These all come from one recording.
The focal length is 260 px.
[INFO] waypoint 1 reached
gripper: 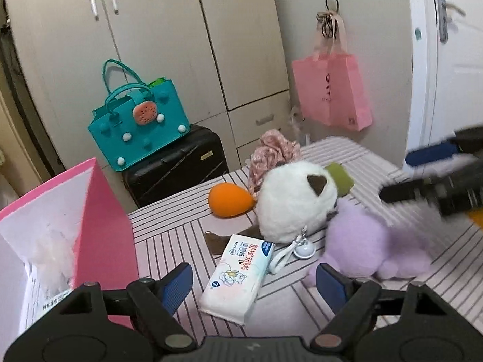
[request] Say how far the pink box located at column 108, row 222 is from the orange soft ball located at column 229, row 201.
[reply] 13 cm
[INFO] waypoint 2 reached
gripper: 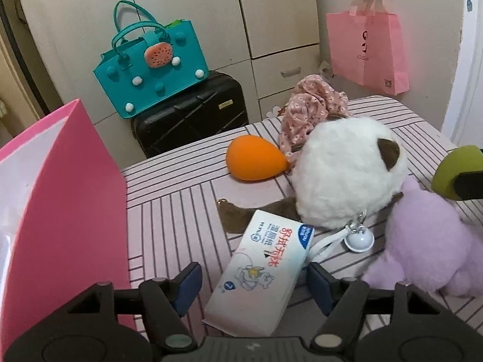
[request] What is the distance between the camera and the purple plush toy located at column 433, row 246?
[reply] 12 cm
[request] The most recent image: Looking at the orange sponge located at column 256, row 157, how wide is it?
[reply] 5 cm
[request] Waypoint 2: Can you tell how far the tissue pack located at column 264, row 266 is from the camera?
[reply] 15 cm
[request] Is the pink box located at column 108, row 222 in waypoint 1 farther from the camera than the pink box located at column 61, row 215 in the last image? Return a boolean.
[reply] True
